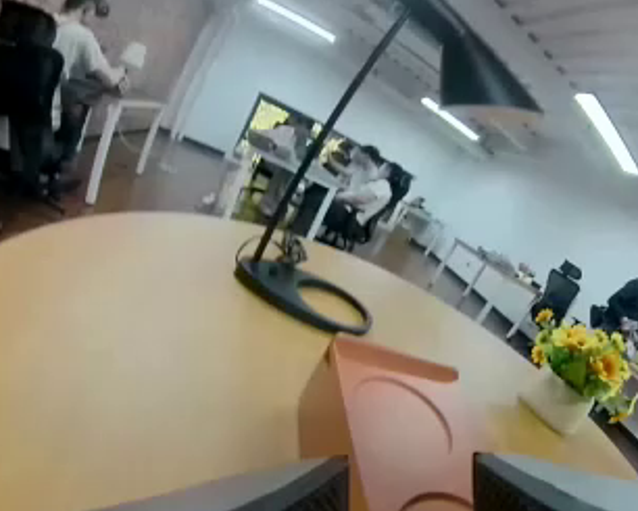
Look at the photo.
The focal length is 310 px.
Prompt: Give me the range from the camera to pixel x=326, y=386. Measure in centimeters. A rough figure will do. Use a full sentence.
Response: Relative to the camera, pixel x=326, y=386 sits at a depth of 21cm.

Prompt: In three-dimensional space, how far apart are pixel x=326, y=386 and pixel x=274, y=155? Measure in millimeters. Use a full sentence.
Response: Pixel x=326, y=386 and pixel x=274, y=155 sit about 2256mm from each other.

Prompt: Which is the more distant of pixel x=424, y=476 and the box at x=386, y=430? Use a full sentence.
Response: Between pixel x=424, y=476 and the box at x=386, y=430, the one lying at greater depth is the box at x=386, y=430.

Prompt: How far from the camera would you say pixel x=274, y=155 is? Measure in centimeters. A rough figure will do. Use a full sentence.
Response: Relative to the camera, pixel x=274, y=155 sits at a depth of 229cm.

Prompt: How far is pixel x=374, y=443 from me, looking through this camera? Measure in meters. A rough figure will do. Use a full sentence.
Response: In camera coordinates, pixel x=374, y=443 has a depth of 0.16m.

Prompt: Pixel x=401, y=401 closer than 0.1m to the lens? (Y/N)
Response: N

